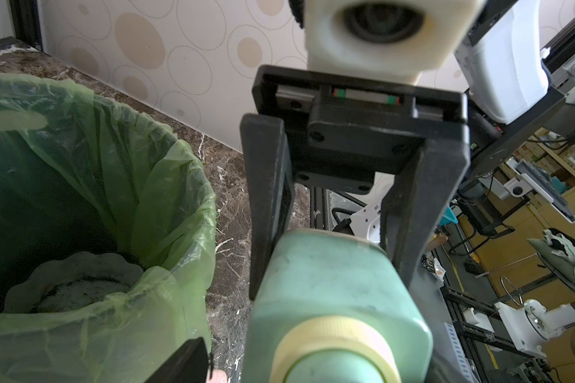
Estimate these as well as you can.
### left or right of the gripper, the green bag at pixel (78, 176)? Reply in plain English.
With respect to the fingers, the green bag at pixel (78, 176) is located on the left.

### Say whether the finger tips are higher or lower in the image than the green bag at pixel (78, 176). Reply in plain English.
The finger tips are lower in the image.

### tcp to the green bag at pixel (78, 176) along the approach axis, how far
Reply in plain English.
The forward offset of the green bag at pixel (78, 176) from the gripper's fingertips along the gripper's axis is 6.9 in.

